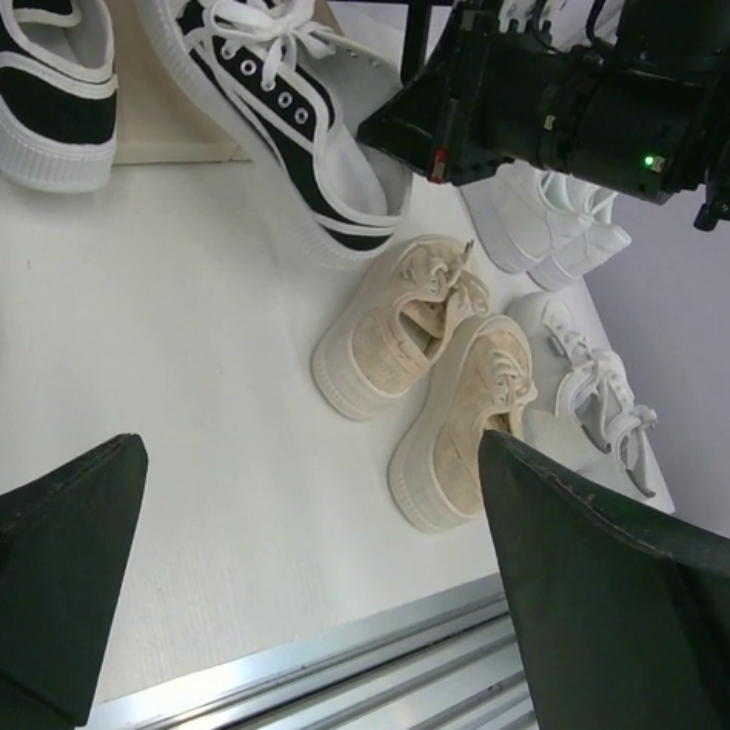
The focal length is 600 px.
If the gripper closed right now aiming at the black-and-white sneaker at (33,60), on which side of the black-and-white sneaker at (33,60), from the camera's view, would the gripper close, right or left?
right
Which of the black-and-white sneaker at (33,60) or the beige sneaker at (416,293) does not have the other one to its right, from the camera's view?
the beige sneaker
